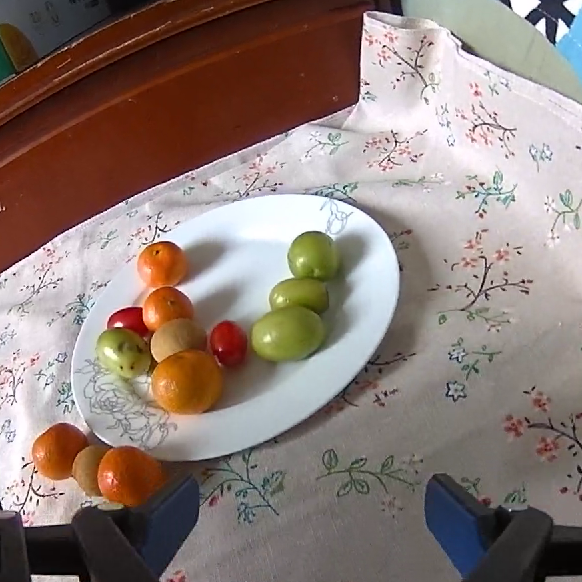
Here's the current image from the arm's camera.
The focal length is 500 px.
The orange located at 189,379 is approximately 0.04 m in width.
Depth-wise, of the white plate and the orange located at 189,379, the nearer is the orange.
